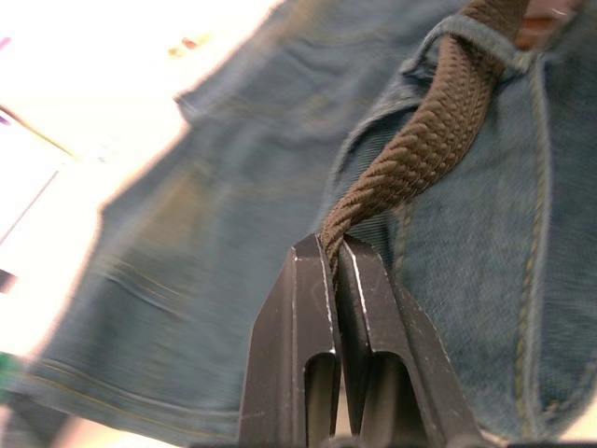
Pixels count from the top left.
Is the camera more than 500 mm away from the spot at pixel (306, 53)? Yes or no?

no

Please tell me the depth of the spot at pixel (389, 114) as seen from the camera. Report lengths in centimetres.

13

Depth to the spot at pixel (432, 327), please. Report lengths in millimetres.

66

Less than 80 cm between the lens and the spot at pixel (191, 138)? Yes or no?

yes

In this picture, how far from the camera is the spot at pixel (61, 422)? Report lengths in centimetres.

24

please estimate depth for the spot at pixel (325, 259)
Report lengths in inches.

3

